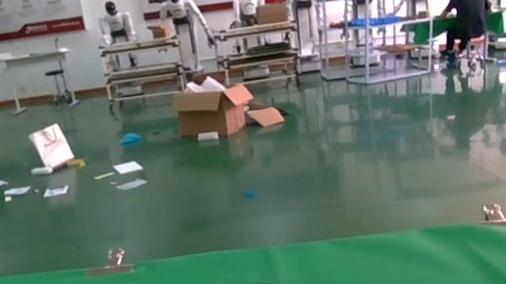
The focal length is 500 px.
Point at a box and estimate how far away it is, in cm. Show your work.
Position in the image: (204, 111)
Opposite edges: (178, 117), (244, 109)
Apparent span = sqrt((244 - 178)^2 + (117 - 109)^2) = 66 px
Actual span ≈ 58.8 cm
Depth = focal length * actual span / apparent span = 500 * 58.8 / 66 = 445.5 cm
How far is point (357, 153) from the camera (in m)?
3.893
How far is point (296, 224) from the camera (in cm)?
281.8
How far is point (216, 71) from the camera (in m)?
6.760
